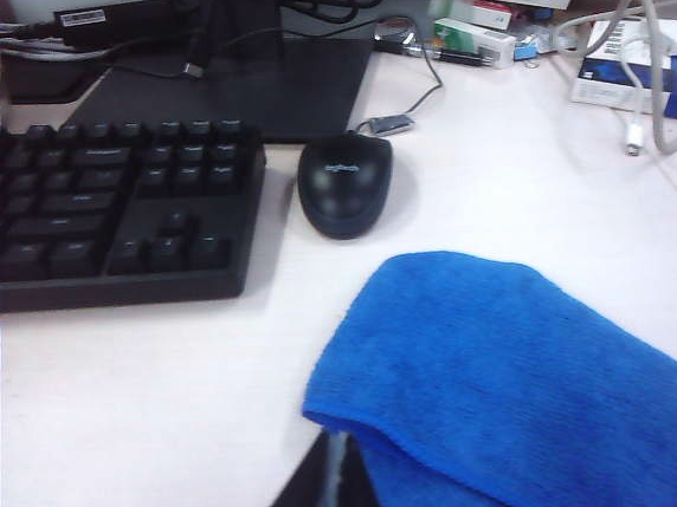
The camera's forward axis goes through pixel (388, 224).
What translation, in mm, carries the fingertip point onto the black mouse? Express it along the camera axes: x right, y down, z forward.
(-17, -63, 224)
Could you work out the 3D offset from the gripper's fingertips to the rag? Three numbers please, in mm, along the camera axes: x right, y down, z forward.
(68, 25, 126)
